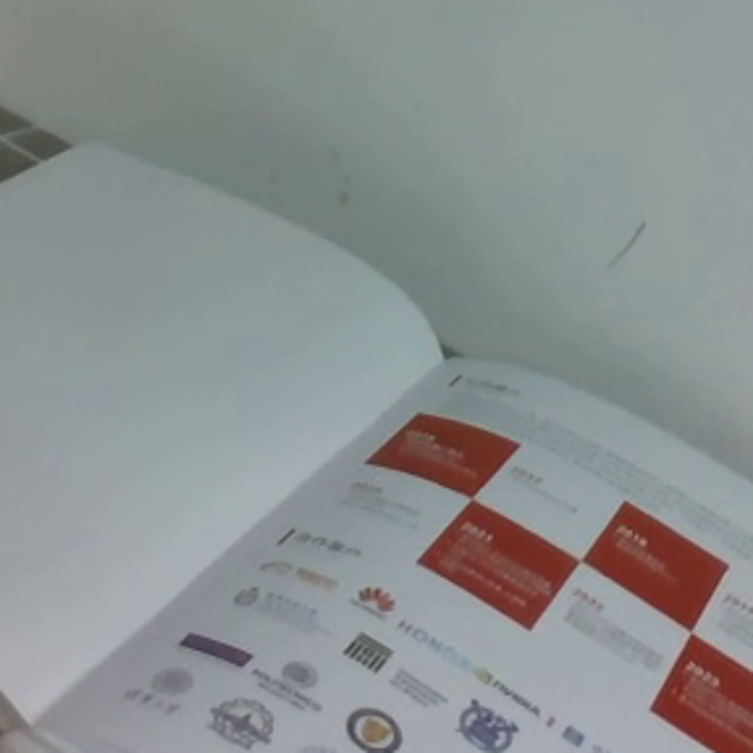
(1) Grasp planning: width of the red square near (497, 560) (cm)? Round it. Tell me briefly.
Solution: The red square near (497, 560): about 5 centimetres.
